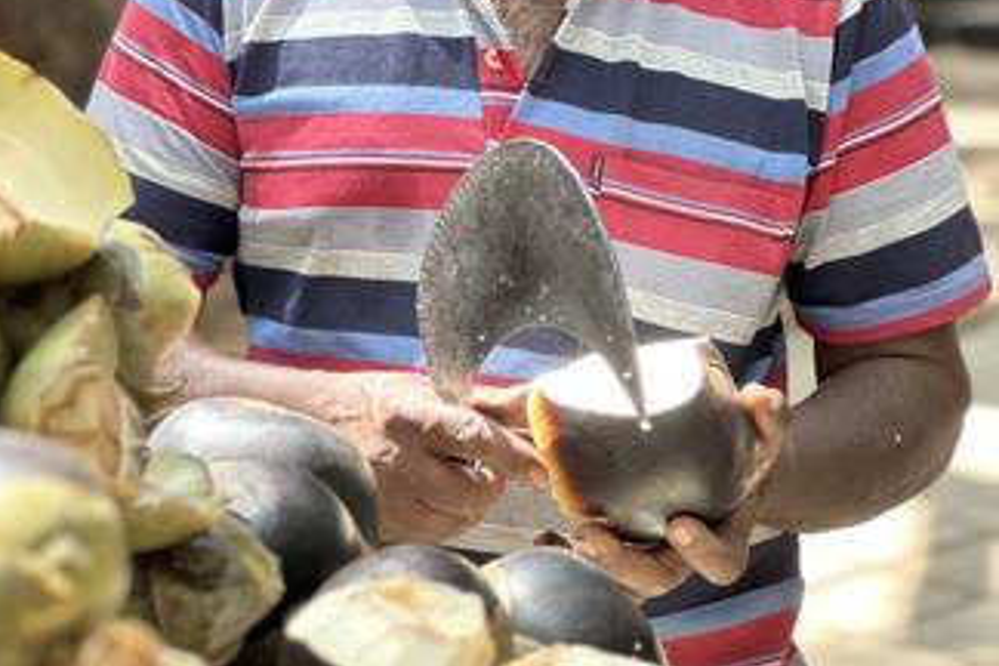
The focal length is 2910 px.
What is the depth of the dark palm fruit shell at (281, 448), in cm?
185.8
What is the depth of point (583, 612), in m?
1.746
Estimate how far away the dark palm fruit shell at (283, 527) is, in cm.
176.1
